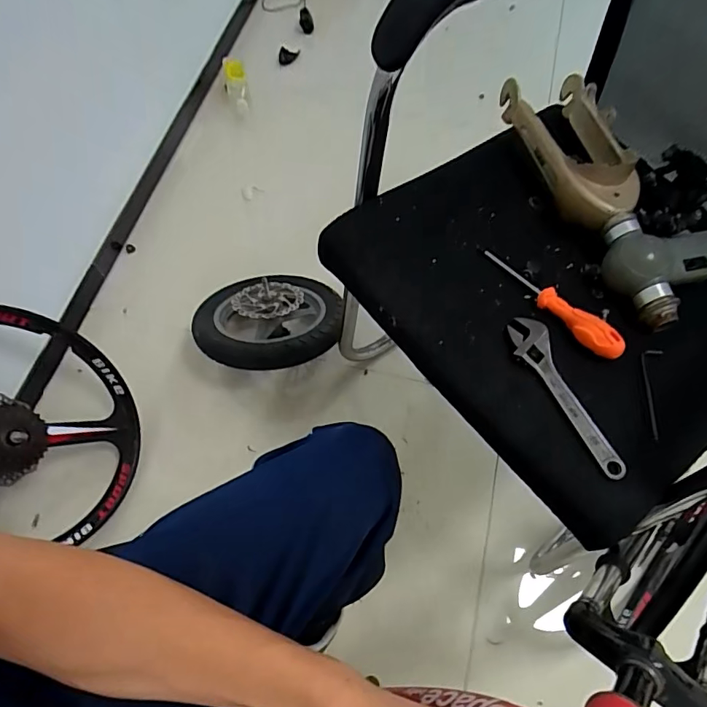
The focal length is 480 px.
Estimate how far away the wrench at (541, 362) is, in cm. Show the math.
Opposite edges: (517, 317), (611, 480)
Physical size across the view: about 19.4 cm
Size in the image = sqrt((611 - 517)^2 + (480 - 317)^2) = 188 px
Depth = focal length * physical size / size in the image = 480 * 19.4 / 188 = 49.5 cm
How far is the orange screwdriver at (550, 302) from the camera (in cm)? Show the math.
Opposite edges: (485, 250), (616, 359)
Physical size across the view: about 19.0 cm
Size in the image = sqrt((616 - 485)^2 + (359 - 250)^2) = 170 px
Depth = focal length * physical size / size in the image = 480 * 19.0 / 170 = 53.6 cm
